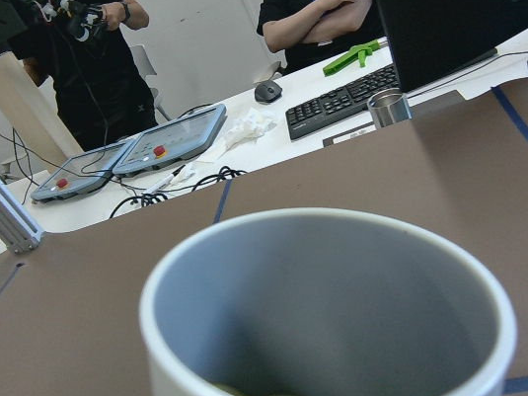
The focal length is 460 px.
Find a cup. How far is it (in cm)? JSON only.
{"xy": [325, 306], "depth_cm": 15.2}
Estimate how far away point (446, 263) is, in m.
0.12
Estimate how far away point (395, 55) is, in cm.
60.9
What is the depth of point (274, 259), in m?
0.15
